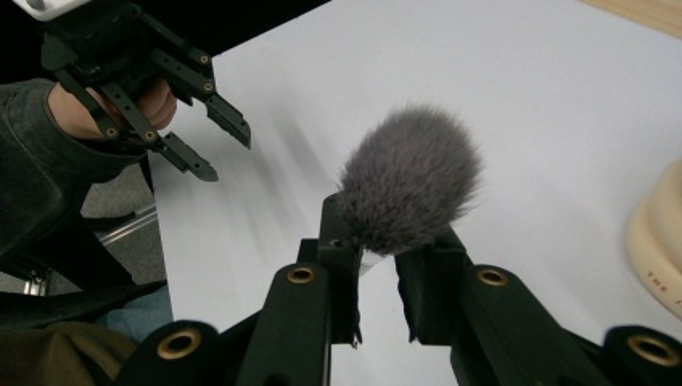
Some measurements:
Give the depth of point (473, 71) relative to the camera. 356 millimeters
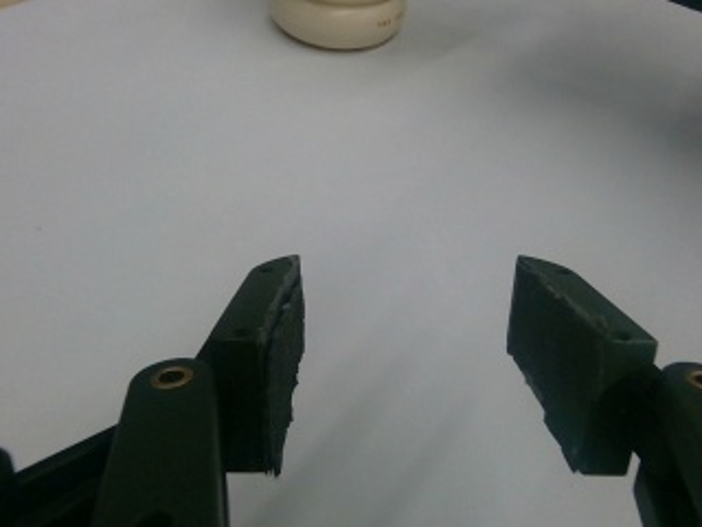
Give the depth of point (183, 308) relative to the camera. 209 millimeters
